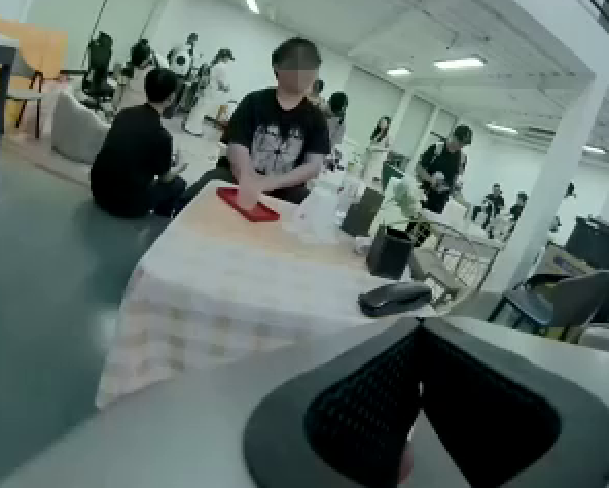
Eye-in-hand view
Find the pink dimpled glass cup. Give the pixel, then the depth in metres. Not visible.
